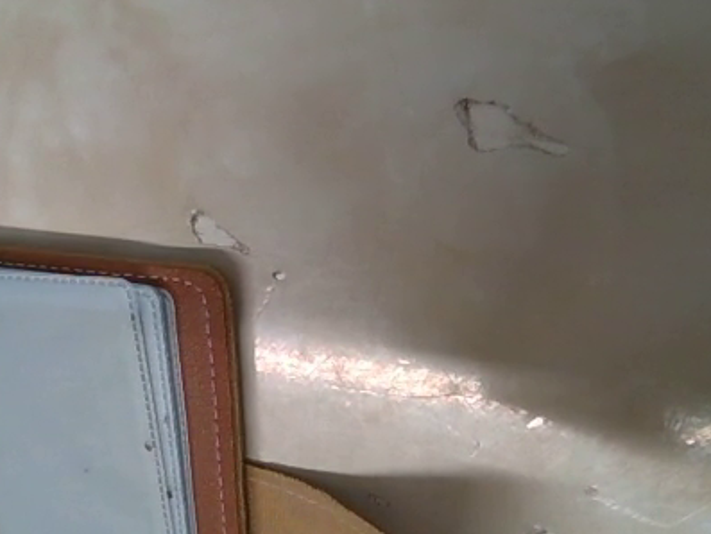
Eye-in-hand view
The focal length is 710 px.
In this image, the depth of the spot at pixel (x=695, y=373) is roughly 107 mm.
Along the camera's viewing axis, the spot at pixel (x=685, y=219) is 102 mm out.
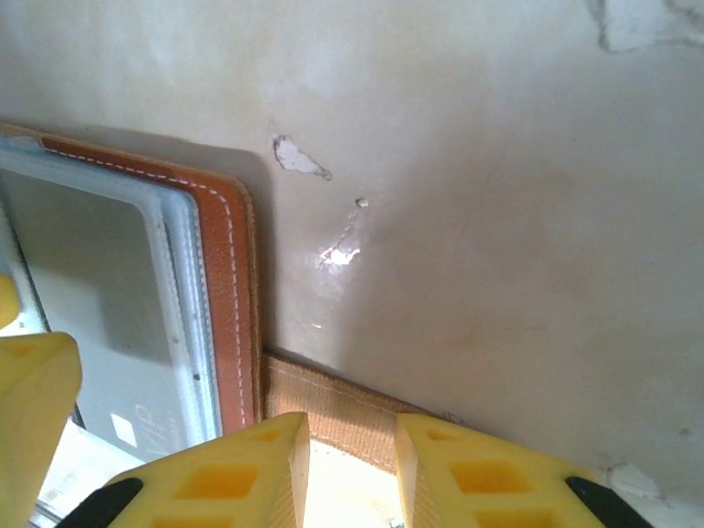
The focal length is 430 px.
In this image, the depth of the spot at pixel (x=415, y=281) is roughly 77 mm.
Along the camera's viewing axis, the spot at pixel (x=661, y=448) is 70 mm out.
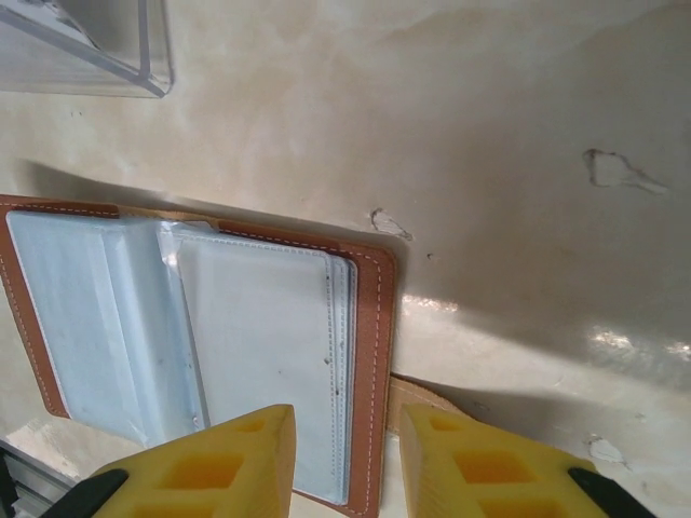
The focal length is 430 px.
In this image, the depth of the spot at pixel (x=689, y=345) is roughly 93 mm.
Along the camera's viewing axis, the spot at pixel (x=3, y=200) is 153 mm out.
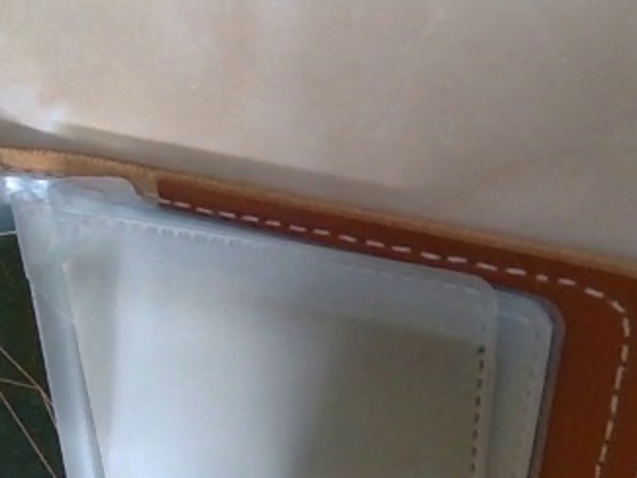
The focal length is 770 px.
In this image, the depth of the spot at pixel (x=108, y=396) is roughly 100 mm.
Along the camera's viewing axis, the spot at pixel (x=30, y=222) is 96 mm out.
